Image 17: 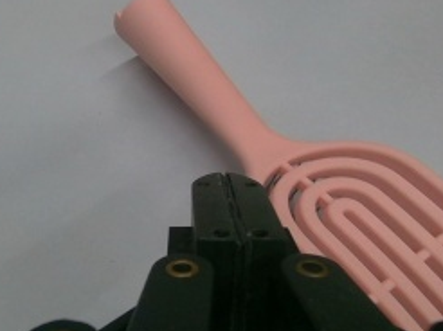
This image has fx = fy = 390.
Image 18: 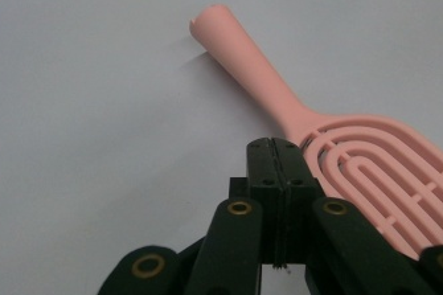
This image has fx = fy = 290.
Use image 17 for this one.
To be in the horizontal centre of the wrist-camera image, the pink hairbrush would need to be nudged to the left.
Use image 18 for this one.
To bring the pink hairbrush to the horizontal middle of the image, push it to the left.
